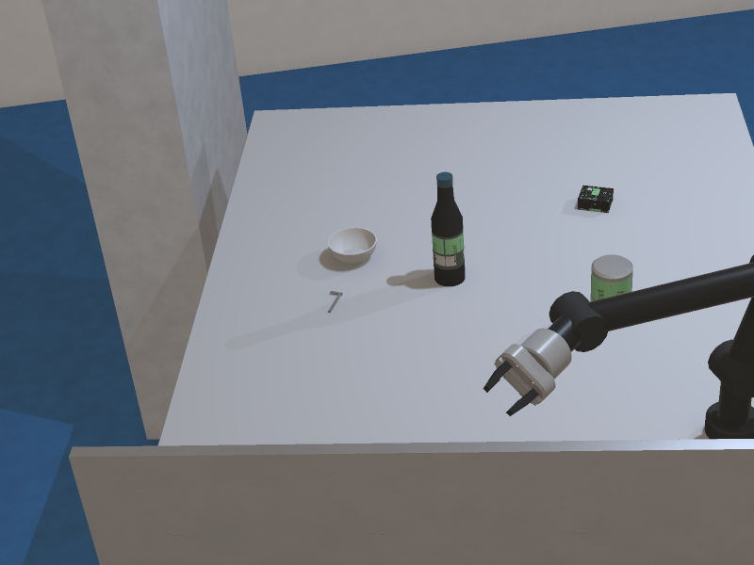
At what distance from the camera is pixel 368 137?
119.26 inches

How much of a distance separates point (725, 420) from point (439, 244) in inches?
25.50

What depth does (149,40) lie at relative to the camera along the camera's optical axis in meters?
2.871

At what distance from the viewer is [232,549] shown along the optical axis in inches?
74.51

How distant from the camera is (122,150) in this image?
3.041 m

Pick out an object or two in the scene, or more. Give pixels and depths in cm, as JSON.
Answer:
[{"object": "bottle", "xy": [448, 235], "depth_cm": 246.4}, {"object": "bowl", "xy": [352, 244], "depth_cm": 266.0}]

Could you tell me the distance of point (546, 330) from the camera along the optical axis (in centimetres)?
197.7

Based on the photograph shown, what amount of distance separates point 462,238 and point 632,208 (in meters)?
0.432

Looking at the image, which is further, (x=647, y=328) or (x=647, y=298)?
(x=647, y=328)

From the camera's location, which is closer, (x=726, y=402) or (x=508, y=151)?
(x=726, y=402)

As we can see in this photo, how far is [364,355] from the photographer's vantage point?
238.1 centimetres

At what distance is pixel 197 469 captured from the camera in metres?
1.802

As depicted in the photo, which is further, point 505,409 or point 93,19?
point 93,19

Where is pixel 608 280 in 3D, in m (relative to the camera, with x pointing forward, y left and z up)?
(2.339, -0.412, 0.004)

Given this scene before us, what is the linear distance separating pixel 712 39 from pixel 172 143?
9.781ft

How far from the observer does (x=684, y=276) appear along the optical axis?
250.3 cm

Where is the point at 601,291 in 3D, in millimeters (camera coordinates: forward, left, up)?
(2360, -404, -16)

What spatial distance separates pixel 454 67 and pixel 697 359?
3.129 m
